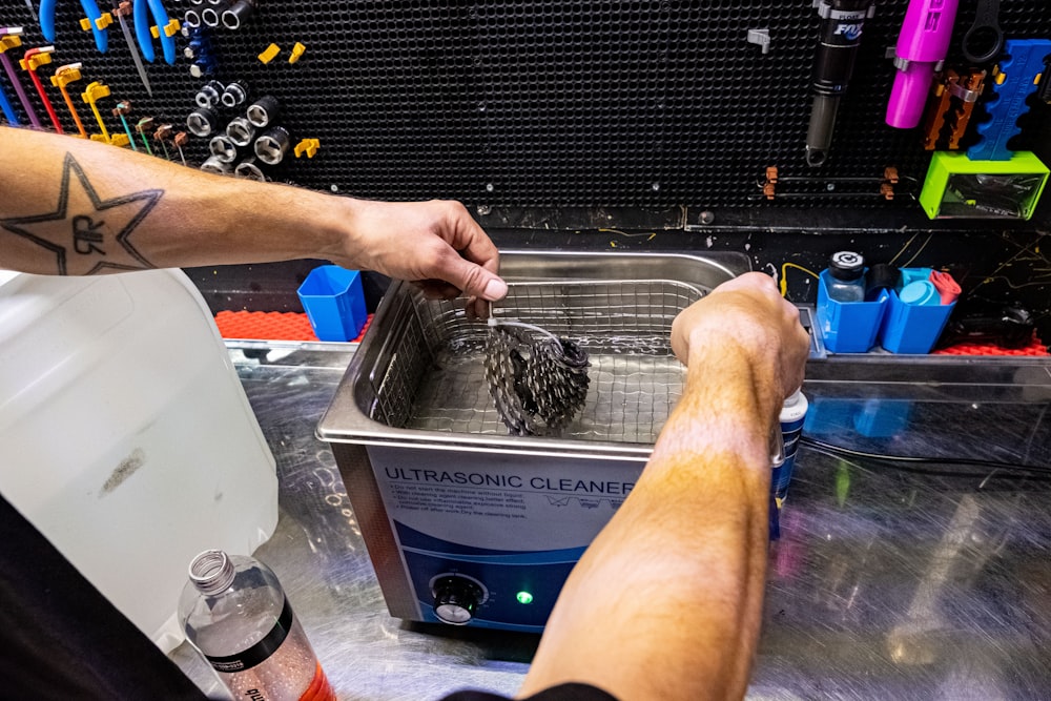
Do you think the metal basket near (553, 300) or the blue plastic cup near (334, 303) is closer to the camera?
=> The metal basket is closer to the camera.
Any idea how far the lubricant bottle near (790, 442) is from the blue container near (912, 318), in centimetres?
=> Best guess: 20.8 centimeters.
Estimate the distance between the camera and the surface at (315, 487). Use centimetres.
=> Somewhere near 71.2 centimeters.
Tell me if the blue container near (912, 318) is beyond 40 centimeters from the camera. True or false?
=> True.
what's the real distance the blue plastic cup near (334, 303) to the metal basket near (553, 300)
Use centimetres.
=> I get 25.6 centimeters.
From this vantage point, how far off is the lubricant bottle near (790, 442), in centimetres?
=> Looks like 58.6 centimeters.
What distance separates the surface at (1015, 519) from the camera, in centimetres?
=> That's 63.7 centimeters.
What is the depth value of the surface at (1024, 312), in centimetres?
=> Its depth is about 72.5 centimeters.
